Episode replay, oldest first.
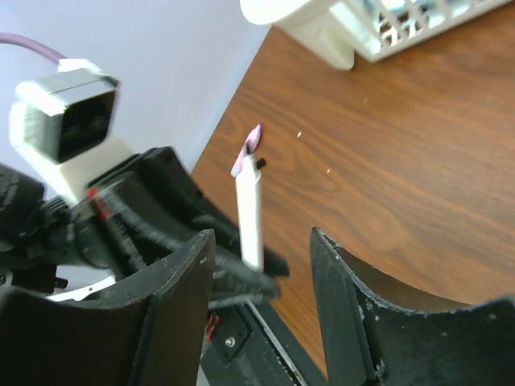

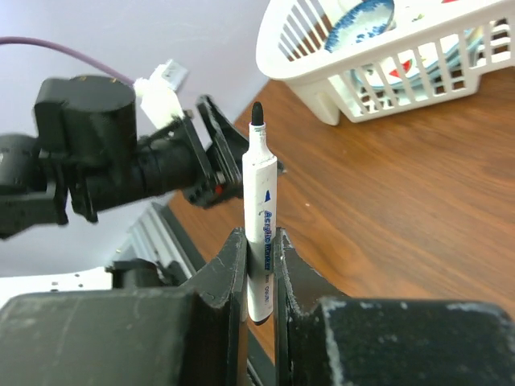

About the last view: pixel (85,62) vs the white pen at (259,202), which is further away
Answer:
Pixel (85,62).
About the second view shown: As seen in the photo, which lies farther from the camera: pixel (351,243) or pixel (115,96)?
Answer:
Pixel (351,243).
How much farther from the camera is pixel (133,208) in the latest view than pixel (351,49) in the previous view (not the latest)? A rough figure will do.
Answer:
31cm.
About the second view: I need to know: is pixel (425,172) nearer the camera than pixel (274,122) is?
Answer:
Yes.
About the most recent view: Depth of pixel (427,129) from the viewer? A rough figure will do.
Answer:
44cm.
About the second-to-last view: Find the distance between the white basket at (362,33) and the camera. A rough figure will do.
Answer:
36cm.
